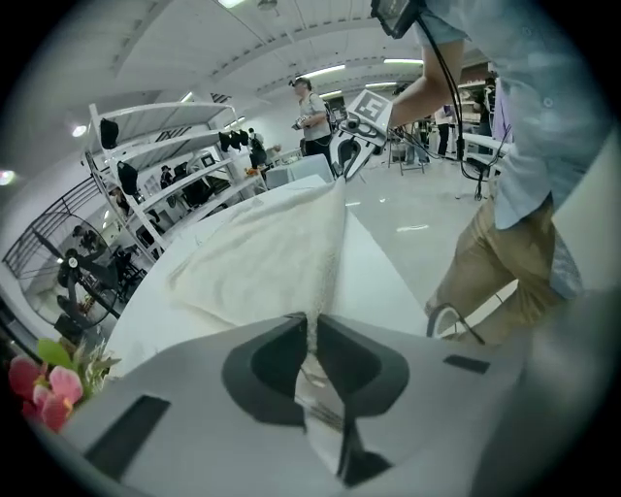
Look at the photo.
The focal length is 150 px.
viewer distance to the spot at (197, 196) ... 216.1 cm
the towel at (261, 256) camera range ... 21.7 cm
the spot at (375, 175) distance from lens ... 266.5 cm
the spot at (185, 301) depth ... 18.7 cm
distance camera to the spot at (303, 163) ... 162.5 cm
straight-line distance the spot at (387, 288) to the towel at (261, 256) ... 17.5 cm
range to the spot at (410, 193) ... 183.6 cm
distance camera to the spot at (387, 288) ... 13.0 cm
